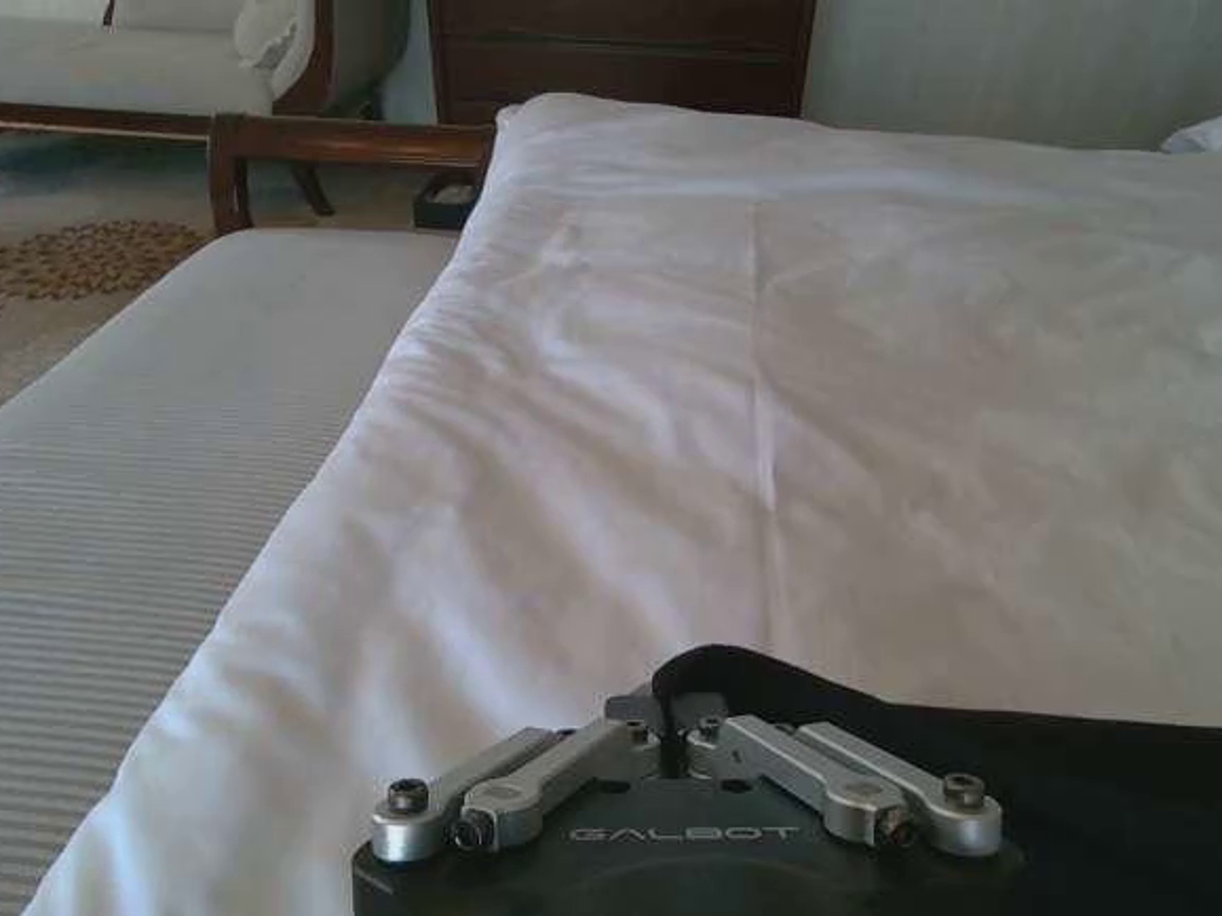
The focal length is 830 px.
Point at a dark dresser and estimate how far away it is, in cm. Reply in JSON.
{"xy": [701, 53], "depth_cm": 245.5}
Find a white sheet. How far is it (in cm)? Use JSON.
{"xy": [912, 416], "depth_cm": 58.2}
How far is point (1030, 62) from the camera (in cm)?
279.5
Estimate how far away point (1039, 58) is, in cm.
278.5
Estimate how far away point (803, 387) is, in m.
0.60
